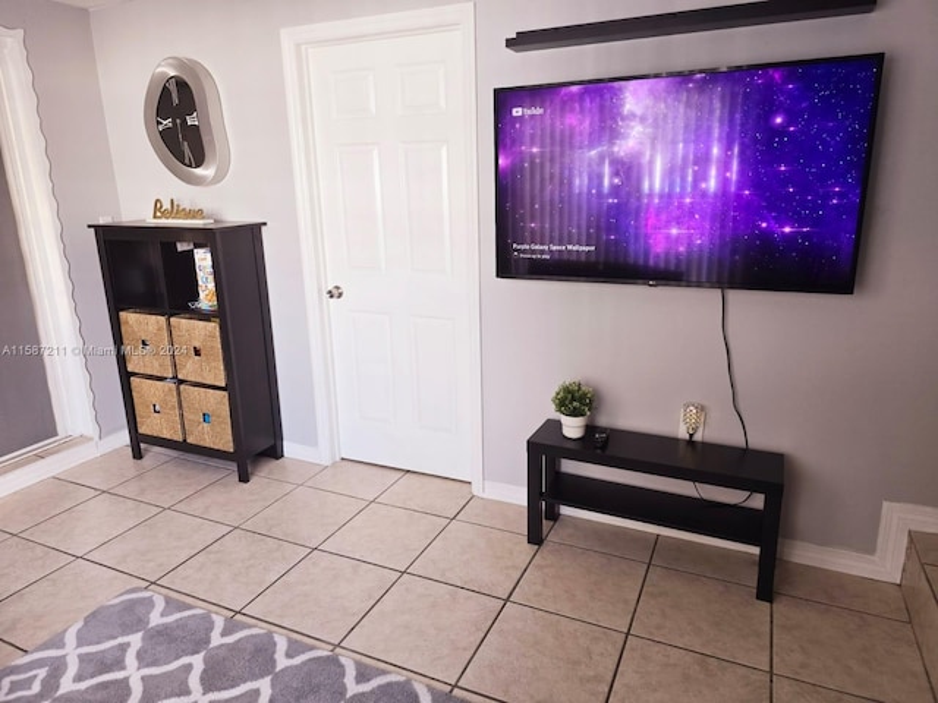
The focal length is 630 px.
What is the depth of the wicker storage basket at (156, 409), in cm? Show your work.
Opposite edges: (131, 377), (181, 440)
Physical size ≈ 43.2 cm
Size in the image = √((181 − 131)² + (440 − 377)²) = 80 px
Depth = focal length × physical size / size in the image = 630 × 43.2 / 80 = 340.2 cm
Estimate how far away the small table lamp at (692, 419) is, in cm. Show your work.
Opposite edges: (693, 401), (691, 441)
Physical size ≈ 15.3 cm
Size in the image = √((693 − 691)² + (441 − 401)²) = 40 px
Depth = focal length × physical size / size in the image = 630 × 15.3 / 40 = 241.0 cm
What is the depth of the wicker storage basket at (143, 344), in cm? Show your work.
Opposite edges: (146, 312), (146, 375)
Physical size ≈ 33.0 cm
Size in the image = 375 − 312 = 63 px
Depth = focal length × physical size / size in the image = 630 × 33.0 / 63 = 330.0 cm
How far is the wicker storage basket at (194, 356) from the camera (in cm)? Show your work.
Opposite edges: (194, 317), (202, 384)
Physical size ≈ 33.4 cm
Size in the image = √((202 − 194)² + (384 − 317)²) = 67 px
Depth = focal length × physical size / size in the image = 630 × 33.4 / 67 = 314.1 cm
